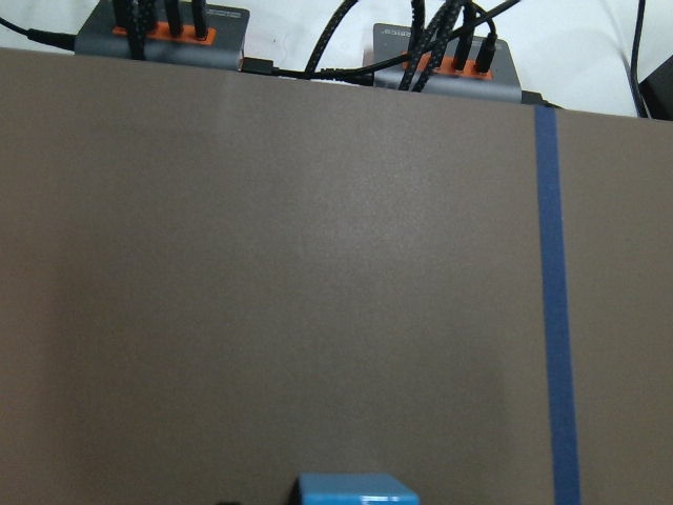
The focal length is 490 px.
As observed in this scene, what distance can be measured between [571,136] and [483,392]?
0.397ft

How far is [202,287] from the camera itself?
179 millimetres

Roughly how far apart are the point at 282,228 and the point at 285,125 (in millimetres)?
45

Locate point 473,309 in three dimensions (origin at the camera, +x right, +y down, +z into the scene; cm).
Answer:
(5.3, 2.3, 18.9)

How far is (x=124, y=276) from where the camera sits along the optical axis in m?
0.177

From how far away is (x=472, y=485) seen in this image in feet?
0.560

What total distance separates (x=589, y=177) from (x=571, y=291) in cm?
5.3

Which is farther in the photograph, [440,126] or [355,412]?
[440,126]

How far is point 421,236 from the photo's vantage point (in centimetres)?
19.5

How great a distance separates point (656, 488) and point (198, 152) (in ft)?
0.706

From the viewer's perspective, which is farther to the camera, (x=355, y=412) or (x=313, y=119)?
(x=313, y=119)

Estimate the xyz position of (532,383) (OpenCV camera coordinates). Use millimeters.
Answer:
(74, 50, 184)

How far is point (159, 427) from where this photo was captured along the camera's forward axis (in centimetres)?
16.4

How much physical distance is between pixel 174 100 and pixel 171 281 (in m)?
0.076

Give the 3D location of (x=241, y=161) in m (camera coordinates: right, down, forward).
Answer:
(-0.039, -0.036, 0.195)

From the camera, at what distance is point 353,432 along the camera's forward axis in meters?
0.171

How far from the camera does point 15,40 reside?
314 mm

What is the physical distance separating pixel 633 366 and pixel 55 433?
0.695 ft

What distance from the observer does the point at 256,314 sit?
0.178 m

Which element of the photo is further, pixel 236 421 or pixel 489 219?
pixel 489 219

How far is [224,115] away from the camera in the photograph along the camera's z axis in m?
0.200
